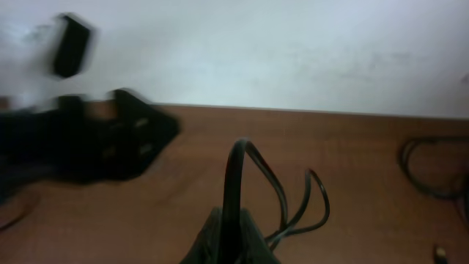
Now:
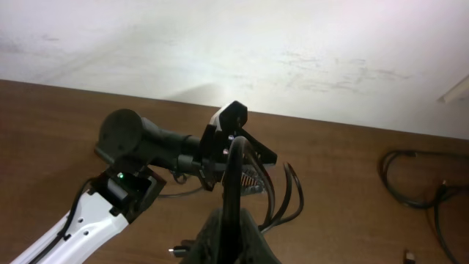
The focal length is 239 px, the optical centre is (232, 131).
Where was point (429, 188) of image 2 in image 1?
[455, 177]
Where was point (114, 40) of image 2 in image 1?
[110, 46]
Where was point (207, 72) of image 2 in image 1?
[209, 71]
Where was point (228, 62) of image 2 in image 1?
[231, 59]
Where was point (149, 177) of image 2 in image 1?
moved
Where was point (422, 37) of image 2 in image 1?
[444, 13]
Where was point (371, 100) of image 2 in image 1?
[387, 87]
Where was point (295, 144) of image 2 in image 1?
[307, 139]
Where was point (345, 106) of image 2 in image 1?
[358, 95]
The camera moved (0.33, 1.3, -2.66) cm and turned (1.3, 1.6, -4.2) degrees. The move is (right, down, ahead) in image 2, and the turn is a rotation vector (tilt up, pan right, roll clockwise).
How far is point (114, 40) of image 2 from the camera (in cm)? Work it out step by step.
Match in image 1: (110, 46)
Lens distortion: small
Without the rotation = (110, 46) rotated by (-1.3, -1.6, 4.2) degrees = (109, 42)
Parallax in x = 109 - 114 = -5 px, too small to triangulate
Depth by eye: about 50.0 cm
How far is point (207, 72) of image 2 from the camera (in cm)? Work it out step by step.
Match in image 1: (209, 71)
Lens distortion: small
Without the rotation = (209, 71) rotated by (-1.3, -1.6, 4.2) degrees = (207, 75)
Parallax in y = 75 - 72 = 3 px, too small to triangulate
Depth by eye: about 54.5 cm
